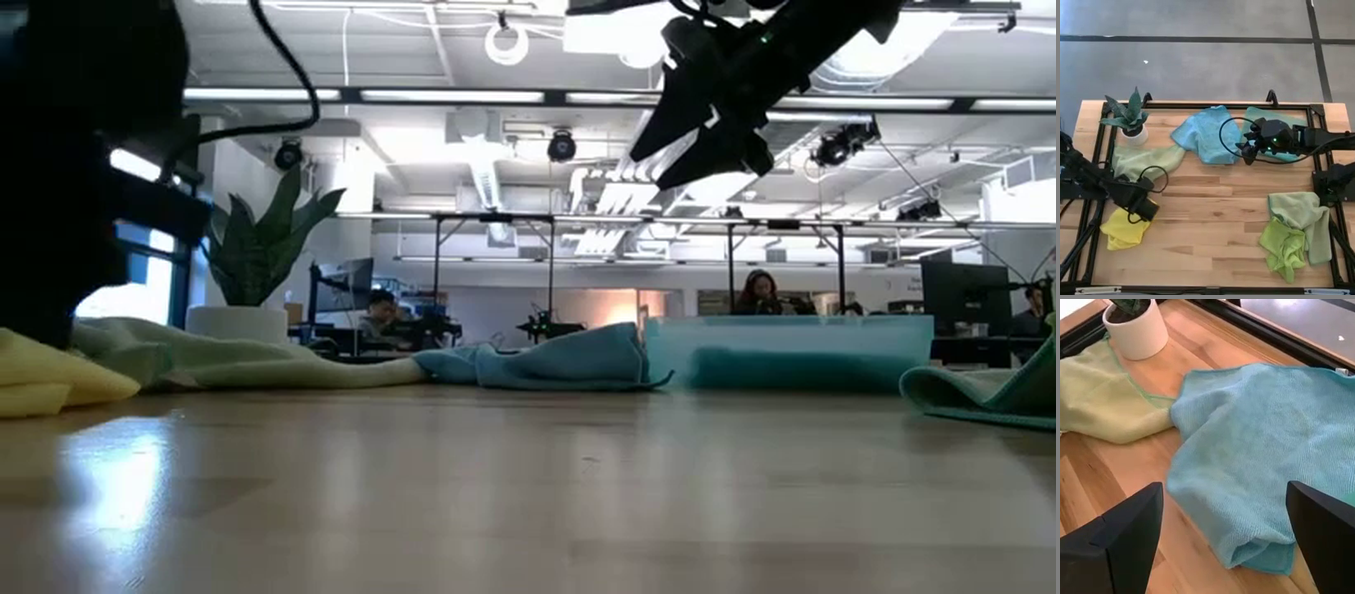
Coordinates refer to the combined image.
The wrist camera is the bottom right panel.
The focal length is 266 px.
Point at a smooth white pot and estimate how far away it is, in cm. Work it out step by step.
Position in the image: (1136, 331)
Endpoints: (1111, 338), (1162, 317)
Span in pixels = sqrt((1162 - 1111)**2 + (338 - 317)**2) = 55 px
Actual span ~ 9.5 cm
Depth = focal length * actual span / span in pixels = 266 * 9.5 / 55 = 45.9 cm
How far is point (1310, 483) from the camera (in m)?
0.298
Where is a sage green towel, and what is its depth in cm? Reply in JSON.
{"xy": [1095, 401], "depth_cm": 42.1}
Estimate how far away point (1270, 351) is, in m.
0.425
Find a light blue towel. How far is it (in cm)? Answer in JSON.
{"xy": [1279, 438], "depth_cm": 33.3}
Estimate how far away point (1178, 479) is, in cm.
32.4
